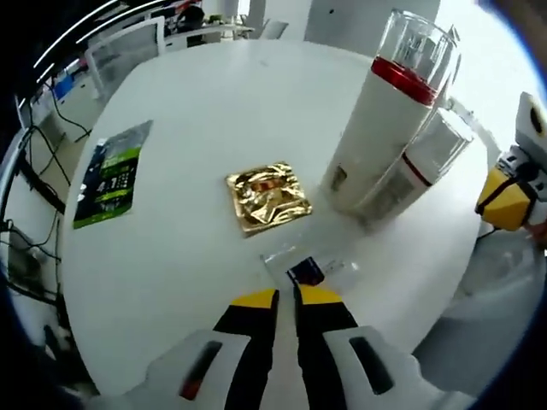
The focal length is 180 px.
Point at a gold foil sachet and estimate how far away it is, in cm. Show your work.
Location: (267, 196)
Endpoints: (234, 207), (299, 184)
Apparent size = √((299 − 234)² + (207 − 184)²) = 69 px
Actual size ≈ 6.4 cm
Distance from the camera = focal length × actual size ÷ apparent size = 180 × 6.4 ÷ 69 = 16.7 cm
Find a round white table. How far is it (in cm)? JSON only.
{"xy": [214, 94], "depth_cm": 25.4}
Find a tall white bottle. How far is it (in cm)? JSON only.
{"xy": [376, 137], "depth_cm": 9.2}
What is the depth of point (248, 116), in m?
0.222
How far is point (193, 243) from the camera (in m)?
0.132
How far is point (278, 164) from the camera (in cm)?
18.1
